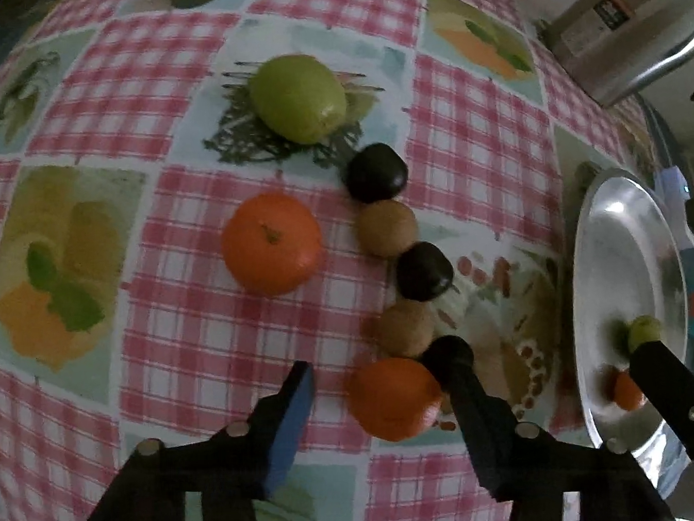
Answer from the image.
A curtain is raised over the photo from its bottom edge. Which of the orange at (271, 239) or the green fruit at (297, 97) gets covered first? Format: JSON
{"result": "the orange"}
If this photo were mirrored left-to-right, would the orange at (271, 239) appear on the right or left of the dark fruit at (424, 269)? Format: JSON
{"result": "right"}
